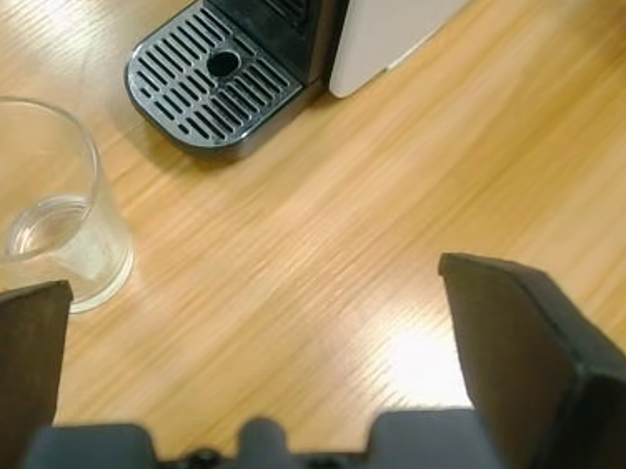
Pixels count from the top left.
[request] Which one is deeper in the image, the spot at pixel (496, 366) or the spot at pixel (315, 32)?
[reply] The spot at pixel (315, 32)
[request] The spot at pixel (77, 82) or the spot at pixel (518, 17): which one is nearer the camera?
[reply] The spot at pixel (77, 82)
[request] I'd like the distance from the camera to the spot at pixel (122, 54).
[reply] 31.4 cm
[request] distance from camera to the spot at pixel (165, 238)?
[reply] 26.9 cm
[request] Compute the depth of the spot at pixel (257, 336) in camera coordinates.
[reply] 25.5 cm
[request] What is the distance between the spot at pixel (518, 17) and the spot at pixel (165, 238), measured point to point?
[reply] 27.3 cm
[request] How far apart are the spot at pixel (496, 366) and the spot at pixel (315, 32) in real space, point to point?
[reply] 20.6 cm
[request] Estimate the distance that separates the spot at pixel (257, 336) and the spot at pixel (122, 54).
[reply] 19.5 cm
